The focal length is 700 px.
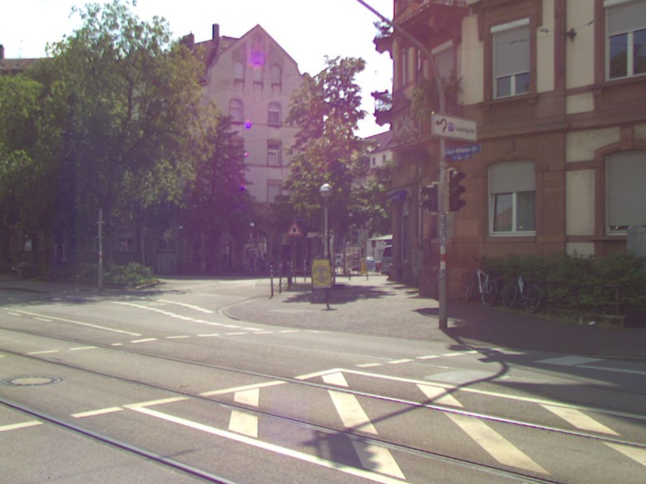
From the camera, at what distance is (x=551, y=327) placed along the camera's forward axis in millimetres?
13979

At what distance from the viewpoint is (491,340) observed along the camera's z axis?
1283cm

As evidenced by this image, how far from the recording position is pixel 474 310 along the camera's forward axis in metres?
17.5

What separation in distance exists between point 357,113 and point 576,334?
72.1 feet

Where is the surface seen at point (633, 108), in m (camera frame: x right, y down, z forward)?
(7.41, -3.15, 18.18)

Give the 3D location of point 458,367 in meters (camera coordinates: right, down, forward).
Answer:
(1.70, 1.58, 9.32)

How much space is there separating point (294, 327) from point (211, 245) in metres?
43.8

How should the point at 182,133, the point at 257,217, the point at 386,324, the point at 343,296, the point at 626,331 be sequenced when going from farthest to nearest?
1. the point at 257,217
2. the point at 182,133
3. the point at 343,296
4. the point at 386,324
5. the point at 626,331

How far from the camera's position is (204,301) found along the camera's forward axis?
73.0 ft

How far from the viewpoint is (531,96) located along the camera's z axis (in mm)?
19594

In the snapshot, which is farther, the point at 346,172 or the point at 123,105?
the point at 123,105

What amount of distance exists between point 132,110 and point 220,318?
19.0 m

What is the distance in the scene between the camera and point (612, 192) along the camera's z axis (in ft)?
61.3

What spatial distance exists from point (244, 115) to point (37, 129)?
28.1 meters

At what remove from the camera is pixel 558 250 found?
19.2 meters

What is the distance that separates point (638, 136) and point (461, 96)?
4909 millimetres

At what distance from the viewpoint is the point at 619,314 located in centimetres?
1419

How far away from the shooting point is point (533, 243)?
64.6 feet

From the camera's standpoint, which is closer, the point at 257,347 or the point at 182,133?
the point at 257,347

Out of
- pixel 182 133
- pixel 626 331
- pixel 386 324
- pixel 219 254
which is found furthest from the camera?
pixel 219 254

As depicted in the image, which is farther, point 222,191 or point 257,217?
point 257,217

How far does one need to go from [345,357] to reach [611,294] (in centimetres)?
723

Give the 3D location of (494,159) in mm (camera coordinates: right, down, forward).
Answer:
(4689, -2224, 20392)
